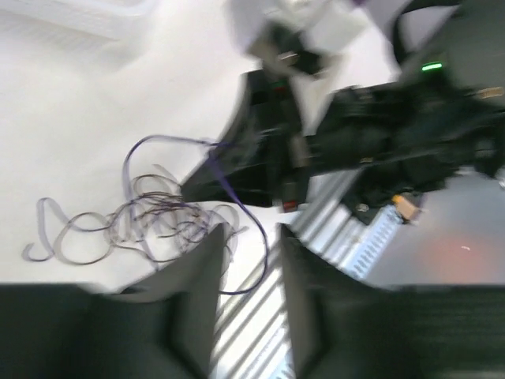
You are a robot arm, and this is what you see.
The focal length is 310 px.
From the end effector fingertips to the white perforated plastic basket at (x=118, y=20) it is 321 mm.
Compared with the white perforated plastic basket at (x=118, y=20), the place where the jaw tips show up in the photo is lower.
